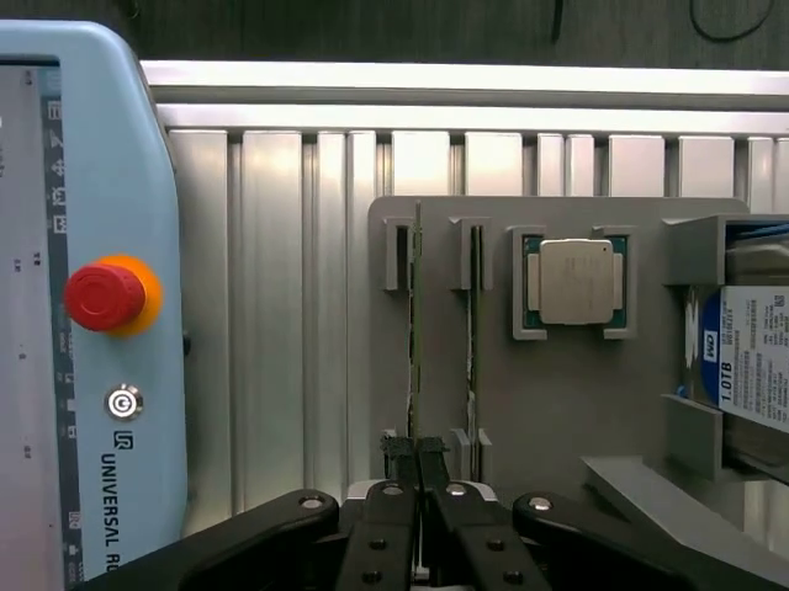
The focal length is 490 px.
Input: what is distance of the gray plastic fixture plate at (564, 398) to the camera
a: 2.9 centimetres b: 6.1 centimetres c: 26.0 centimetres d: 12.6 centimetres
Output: c: 26.0 centimetres
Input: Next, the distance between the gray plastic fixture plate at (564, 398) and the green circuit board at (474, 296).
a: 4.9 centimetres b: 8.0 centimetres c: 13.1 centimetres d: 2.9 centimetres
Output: b: 8.0 centimetres
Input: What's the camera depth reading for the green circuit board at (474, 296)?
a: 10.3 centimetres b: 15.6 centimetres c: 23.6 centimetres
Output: c: 23.6 centimetres
